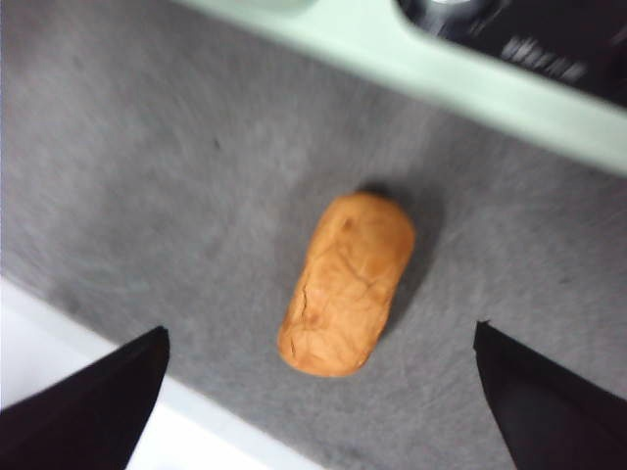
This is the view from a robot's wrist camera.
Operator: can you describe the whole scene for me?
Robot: a lumpy, orange-brown oblong thing, maybe a potato or a bread roll, is lying on a dark grey surface. along the top there's part of a pale green object with a shiny black section, and a white edge runs across the bottom left. two black gripper tips poke in from the bottom corners.
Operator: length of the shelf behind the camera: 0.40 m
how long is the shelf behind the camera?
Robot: 0.40 m
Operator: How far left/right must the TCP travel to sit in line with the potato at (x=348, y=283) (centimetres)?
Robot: right 1.1
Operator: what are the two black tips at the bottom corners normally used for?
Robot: gripping and picking things up
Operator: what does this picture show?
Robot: a close view from above of a rounded orange-brown item on a grey surface, with a pale green object behind it and a gripper in front.
